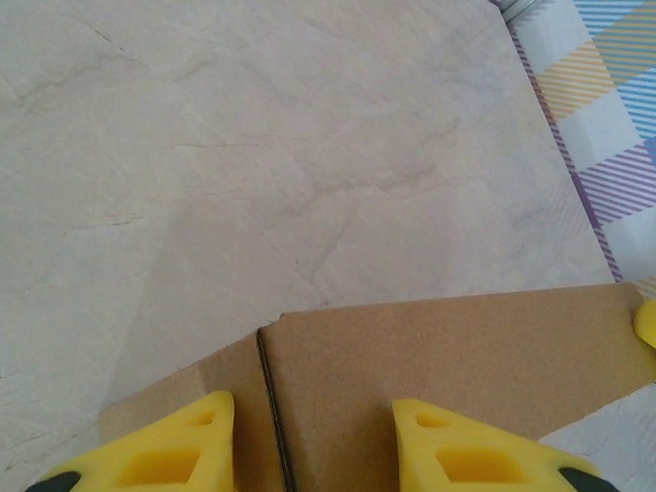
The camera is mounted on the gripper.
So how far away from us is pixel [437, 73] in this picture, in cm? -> Around 48.5 centimetres
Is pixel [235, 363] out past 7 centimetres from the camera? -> Yes
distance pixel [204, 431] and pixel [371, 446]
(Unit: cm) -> Around 3.3 centimetres
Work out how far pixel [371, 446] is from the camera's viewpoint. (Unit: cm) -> Around 8.5 centimetres
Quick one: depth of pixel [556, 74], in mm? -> Around 706 millimetres
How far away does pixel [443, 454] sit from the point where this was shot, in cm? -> Around 6.8 centimetres
